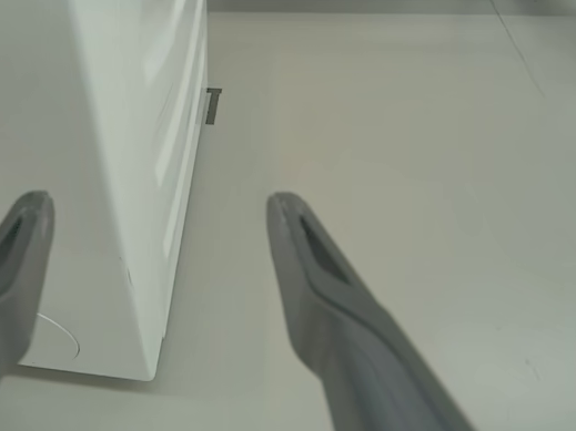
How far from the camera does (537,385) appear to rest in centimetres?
53.9

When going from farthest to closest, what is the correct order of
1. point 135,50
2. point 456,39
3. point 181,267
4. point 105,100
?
point 456,39, point 181,267, point 135,50, point 105,100

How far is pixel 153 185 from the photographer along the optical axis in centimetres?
40.9

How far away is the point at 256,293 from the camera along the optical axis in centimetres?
57.6

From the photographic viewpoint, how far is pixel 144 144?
363 mm

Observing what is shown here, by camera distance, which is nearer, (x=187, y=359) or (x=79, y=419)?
(x=79, y=419)

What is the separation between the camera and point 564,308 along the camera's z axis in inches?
23.78

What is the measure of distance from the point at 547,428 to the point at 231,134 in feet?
1.576

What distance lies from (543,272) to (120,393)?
443mm

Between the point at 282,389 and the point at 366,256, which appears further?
the point at 366,256

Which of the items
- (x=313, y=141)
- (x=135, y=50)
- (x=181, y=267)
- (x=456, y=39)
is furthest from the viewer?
(x=456, y=39)

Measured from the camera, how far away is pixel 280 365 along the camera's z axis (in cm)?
52.0

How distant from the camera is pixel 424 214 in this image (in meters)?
0.681

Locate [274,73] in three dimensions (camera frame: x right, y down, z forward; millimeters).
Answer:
(-25, -230, 890)

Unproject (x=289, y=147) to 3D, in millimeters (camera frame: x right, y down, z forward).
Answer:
(-2, -93, 752)

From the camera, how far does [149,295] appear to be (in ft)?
1.368

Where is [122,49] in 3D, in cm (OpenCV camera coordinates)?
(-8.9, -9.2, 28.4)

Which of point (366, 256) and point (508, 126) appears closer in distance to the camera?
point (366, 256)

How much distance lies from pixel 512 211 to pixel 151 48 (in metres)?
0.483

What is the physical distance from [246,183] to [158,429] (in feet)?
1.093

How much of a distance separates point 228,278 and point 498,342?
25.7cm

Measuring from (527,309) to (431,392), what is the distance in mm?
562

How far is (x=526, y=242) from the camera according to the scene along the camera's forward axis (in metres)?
0.664
